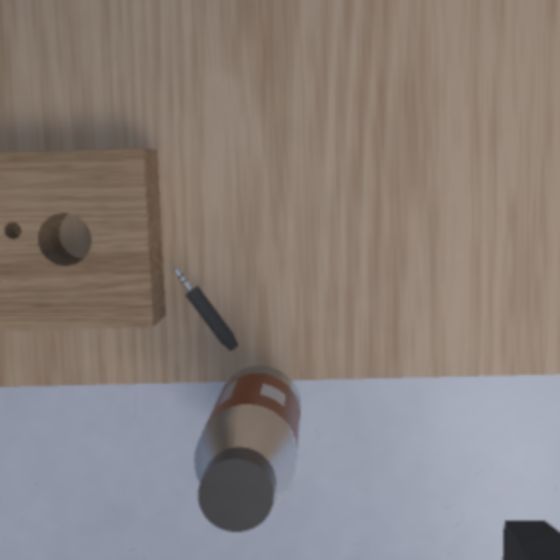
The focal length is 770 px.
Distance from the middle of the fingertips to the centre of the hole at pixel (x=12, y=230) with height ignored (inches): 5.4
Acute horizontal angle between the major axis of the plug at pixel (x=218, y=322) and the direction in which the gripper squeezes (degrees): 55
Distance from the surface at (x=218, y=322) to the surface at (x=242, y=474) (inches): 4.5
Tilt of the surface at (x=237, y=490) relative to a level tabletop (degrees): 0
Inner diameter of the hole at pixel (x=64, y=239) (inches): 1.0
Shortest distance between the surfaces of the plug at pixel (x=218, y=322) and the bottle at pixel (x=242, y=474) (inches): 0.5
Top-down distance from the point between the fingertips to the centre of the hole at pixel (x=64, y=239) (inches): 4.5
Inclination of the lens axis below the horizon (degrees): 81
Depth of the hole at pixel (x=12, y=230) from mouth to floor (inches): 0.5
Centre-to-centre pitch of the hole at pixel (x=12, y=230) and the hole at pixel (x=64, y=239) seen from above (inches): 1.0
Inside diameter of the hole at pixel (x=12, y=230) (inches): 0.3
